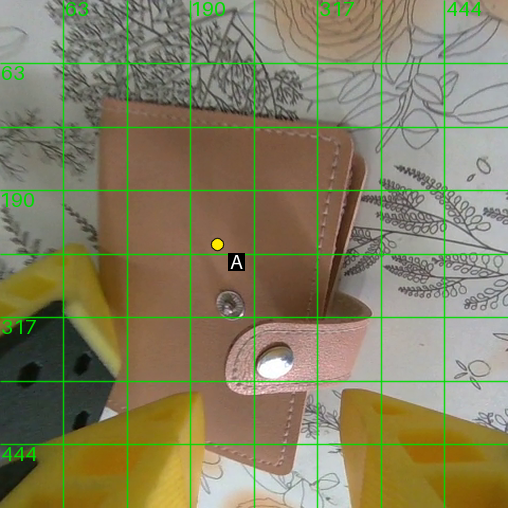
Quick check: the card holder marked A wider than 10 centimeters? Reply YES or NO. NO
